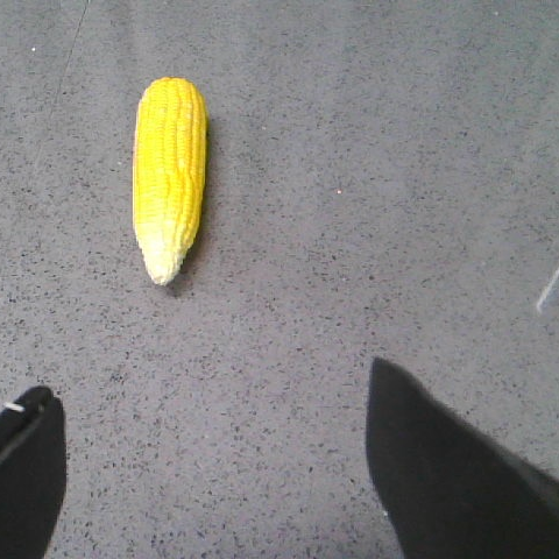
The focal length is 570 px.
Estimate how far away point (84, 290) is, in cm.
35.7
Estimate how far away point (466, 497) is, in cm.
7.8
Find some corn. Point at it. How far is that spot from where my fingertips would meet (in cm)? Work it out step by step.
Where the fingertips would meet: pixel (223, 423), depth ≈ 11.7 cm
Corn: pixel (171, 113), depth ≈ 39.8 cm
Ahead = object depth - fingertip depth = 39.8 - 11.7 = 28.1 cm
Right of the fingertips ≈ -2.8 cm
Down from the fingertips ≈ -13.8 cm
Total distance = sqrt(ahead^2 + right^2 + down^2) = sqrt(28.1^2 + (-2.8)^2 + (-13.8)^2) = 31.4 cm
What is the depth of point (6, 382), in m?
0.316
